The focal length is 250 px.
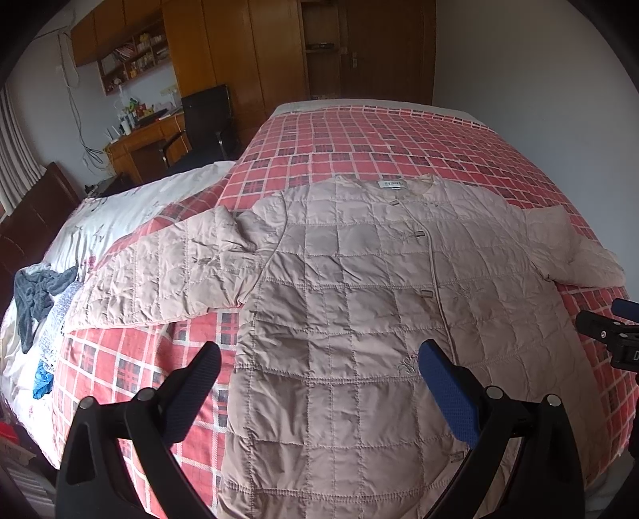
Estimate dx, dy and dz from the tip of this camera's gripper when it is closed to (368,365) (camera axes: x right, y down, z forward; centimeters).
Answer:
(4.8, 5.8, 9.1)

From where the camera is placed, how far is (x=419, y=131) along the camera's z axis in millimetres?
636

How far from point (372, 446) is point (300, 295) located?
0.584ft

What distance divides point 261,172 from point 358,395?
0.468 meters

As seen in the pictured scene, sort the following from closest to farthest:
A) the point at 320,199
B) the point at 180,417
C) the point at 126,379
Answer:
the point at 180,417, the point at 126,379, the point at 320,199

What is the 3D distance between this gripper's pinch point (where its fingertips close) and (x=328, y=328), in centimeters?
12.3

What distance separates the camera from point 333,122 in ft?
2.245

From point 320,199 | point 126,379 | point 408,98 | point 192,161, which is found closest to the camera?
point 126,379

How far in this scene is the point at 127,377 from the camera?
0.760ft

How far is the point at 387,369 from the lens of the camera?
0.216 metres

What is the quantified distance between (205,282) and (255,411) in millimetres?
171

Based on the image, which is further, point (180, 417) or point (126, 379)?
point (126, 379)

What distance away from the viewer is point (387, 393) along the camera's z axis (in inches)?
7.85

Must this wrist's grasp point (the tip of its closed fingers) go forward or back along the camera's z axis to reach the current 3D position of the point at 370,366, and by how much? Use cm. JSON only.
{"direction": "forward", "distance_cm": 9.0}

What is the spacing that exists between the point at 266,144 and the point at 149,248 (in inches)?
17.16

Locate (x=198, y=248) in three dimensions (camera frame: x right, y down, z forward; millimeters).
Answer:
(-176, -31, 326)

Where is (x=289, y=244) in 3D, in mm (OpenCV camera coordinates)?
(-40, -33, 330)

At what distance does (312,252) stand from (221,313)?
0.142 meters

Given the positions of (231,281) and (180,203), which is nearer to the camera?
(231,281)

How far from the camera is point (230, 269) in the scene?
0.295m

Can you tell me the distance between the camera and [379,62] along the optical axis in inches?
69.69

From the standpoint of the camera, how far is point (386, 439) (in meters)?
0.169

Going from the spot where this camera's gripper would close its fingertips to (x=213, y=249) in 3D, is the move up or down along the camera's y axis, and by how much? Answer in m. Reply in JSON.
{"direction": "up", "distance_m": 0.063}

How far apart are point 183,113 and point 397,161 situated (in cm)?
214.1

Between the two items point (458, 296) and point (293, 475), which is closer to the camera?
point (293, 475)

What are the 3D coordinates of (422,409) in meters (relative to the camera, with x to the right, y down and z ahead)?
(0.095, 0.128, 0.184)

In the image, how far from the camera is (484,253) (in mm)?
300
